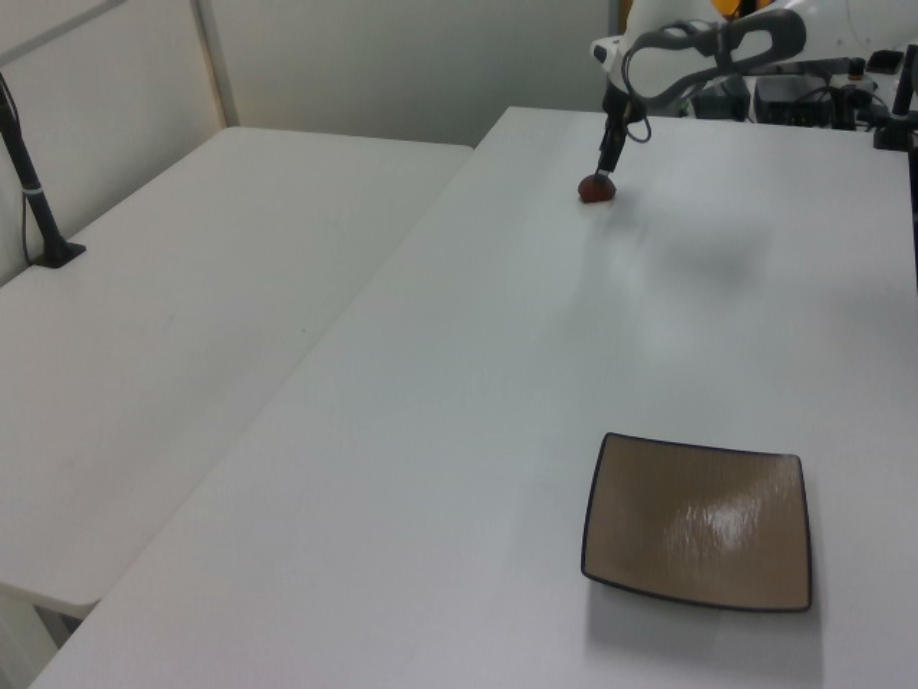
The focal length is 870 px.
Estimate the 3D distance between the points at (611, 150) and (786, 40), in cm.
37.5
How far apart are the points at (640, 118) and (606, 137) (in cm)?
6.3
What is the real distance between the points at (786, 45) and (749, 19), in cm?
6.0
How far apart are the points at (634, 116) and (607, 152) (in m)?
0.069
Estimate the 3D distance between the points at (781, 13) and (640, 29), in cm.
25.6
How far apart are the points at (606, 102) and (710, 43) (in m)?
0.288
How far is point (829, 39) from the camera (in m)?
1.058
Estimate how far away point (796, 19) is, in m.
1.059
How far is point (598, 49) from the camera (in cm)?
138.4
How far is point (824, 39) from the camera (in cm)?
106.0
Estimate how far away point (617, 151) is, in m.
1.404
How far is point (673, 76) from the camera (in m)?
1.180
